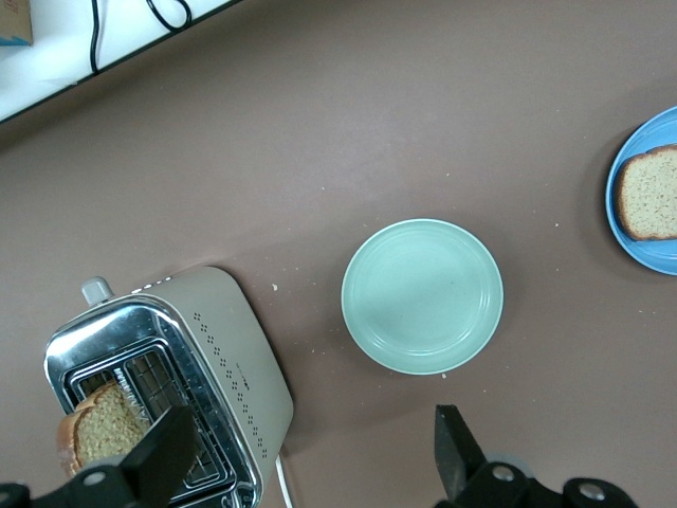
1. The spot at pixel column 292, row 262 — depth?
54.2 cm
2. Which one is less deep in the scene, the spot at pixel column 379, row 97 or the spot at pixel column 42, row 411?
the spot at pixel column 379, row 97
3. Between the spot at pixel column 379, row 97 and the spot at pixel column 409, row 48, what's the distance?
6.8 cm
4. Check: the spot at pixel column 360, row 89 nearer than 40 cm to camera? Reply YES or NO.
NO
5. Say which is more distant from the camera: the spot at pixel column 409, row 48 or the spot at pixel column 89, row 274.
the spot at pixel column 89, row 274
6. Estimate depth: the spot at pixel column 334, row 54.
49.9 cm
